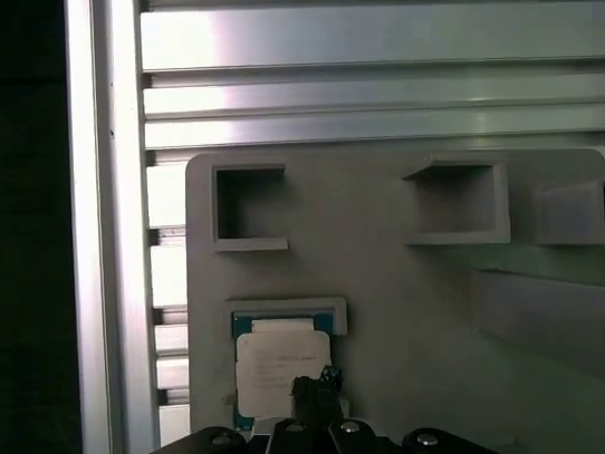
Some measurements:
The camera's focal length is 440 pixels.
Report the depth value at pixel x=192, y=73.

Roughly 22.4 cm.

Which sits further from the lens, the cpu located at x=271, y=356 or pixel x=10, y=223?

Pixel x=10, y=223 sits farther back.

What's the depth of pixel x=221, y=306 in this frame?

Somewhere near 21.5 cm.

